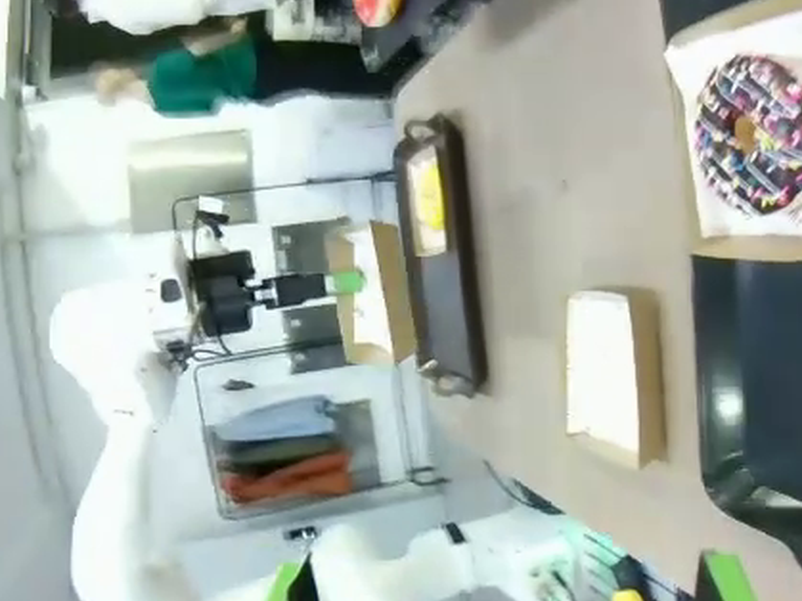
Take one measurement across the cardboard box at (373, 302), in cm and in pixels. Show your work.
Physical size ≈ 14.1 cm
Opposite edges: (359, 224), (385, 363)
Size in the image = √((385 - 359)² + (363 - 224)²) = 141 px
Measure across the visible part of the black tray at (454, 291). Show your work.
Physical size ≈ 40.0 cm
Opposite edges: (425, 120), (454, 393)
Size in the image = √((454 - 425)² + (393 - 120)²) = 275 px
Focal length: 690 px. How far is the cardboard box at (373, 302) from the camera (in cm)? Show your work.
Depth = focal length × physical size / size in the image = 690 × 14.1 / 141 = 69.0 cm
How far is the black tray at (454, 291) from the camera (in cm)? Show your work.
Depth = focal length × physical size / size in the image = 690 × 40.0 / 275 = 100.4 cm
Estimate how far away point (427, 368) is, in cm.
114.1
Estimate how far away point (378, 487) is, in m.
4.573
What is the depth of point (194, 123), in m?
3.791
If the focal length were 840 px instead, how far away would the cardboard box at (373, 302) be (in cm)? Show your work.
Depth = focal length × physical size / size in the image = 840 × 14.1 / 141 = 84.0 cm
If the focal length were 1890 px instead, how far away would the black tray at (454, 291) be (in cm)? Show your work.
Depth = focal length × physical size / size in the image = 1890 × 40.0 / 275 = 274.9 cm
